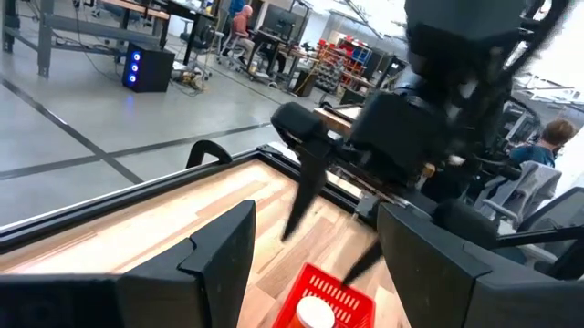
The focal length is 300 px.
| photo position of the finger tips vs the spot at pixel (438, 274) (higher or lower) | higher |
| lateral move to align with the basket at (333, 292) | right: 5 centimetres |
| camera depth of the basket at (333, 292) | 42 centimetres |
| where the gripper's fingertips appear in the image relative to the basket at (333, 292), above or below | above |
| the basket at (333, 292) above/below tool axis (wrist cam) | down: 26 centimetres |
